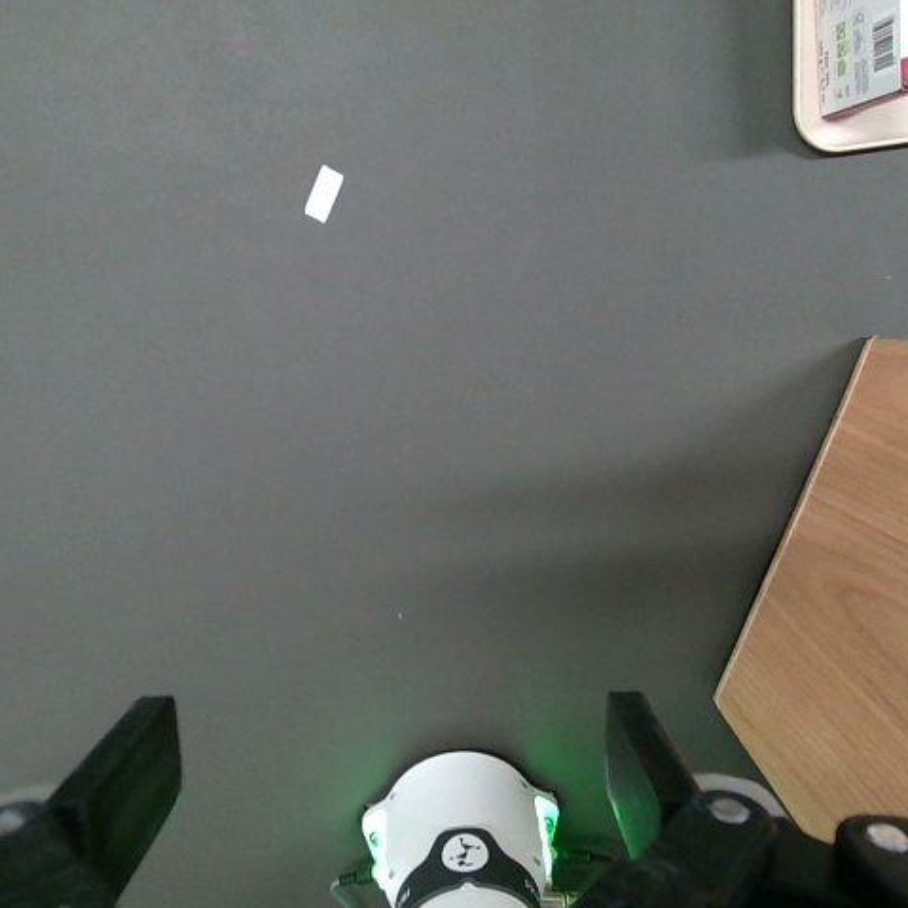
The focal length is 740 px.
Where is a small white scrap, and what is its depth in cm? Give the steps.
Location: (328, 182)
Edges: (313, 219), (333, 172)
Span in pixels = sqrt((333 - 313)**2 + (219 - 172)**2) = 51 px
Actual span ~ 3.7 cm
Depth = focal length * actual span / span in pixels = 740 * 3.7 / 51 = 53.7 cm
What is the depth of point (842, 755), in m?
0.50
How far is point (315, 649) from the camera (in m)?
0.66
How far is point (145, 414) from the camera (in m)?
0.59
